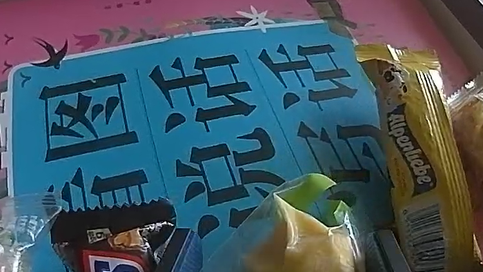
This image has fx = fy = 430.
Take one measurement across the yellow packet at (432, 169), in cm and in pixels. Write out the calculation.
True span ≈ 2.6 cm
Endpoints: (390, 179), (461, 163)
Span in pixels = √((461 - 390)² + (179 - 163)²) = 73 px
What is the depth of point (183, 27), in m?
0.20
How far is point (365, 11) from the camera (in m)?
0.23
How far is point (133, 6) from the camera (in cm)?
19.7
